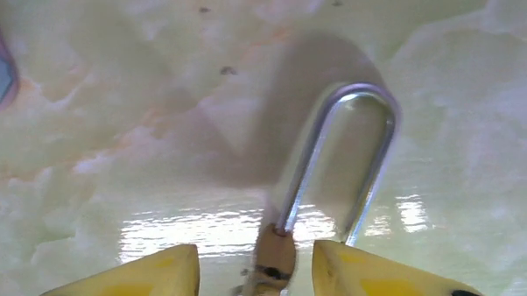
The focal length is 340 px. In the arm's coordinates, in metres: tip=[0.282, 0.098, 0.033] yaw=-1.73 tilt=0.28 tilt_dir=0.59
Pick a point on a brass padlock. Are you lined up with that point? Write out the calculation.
Brass padlock: at (270, 260)
Where the gripper would land: (268, 216)
Gap right in the picture: about 0.003 m
Gap up in the picture: about -0.007 m
Picture right, in the arm's axes = (cos(yaw), sin(yaw)) = (cos(-1.73), sin(-1.73)) = (-0.159, -0.987)
Picture up, in the arm's axes = (-sin(yaw), cos(yaw)) = (0.987, -0.159)
Move = gap right * picture right + gap up * picture up = 0.003 * (-0.159, -0.987) + (-0.007) * (0.987, -0.159) = (-0.007, -0.002) m
Target = tip + move = (0.282, 0.098) + (-0.007, -0.002) = (0.275, 0.096) m
Length of the move = sqrt((-0.007)^2 + (-0.002)^2) = 0.007 m
Lined up (within 0.02 m)? 0.007 < 0.02, so yes
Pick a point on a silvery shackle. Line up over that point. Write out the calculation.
Silvery shackle: at (343, 142)
Where the gripper would land: (268, 216)
Gap right in the picture: about 0.024 m
Gap up in the picture: about 0.027 m
Picture right, in the arm's axes = (cos(yaw), sin(yaw)) = (cos(-1.73), sin(-1.73)) = (-0.159, -0.987)
Picture up, in the arm's axes = (-sin(yaw), cos(yaw)) = (0.987, -0.159)
Move = gap right * picture right + gap up * picture up = 0.024 * (-0.159, -0.987) + 0.027 * (0.987, -0.159) = (0.023, -0.028) m
Target = tip + move = (0.282, 0.098) + (0.023, -0.028) = (0.305, 0.070) m
Length of the move = sqrt(0.023^2 + (-0.028)^2) = 0.036 m
Lined up already (within 0.02 m)? 0.036 >= 0.02, so no
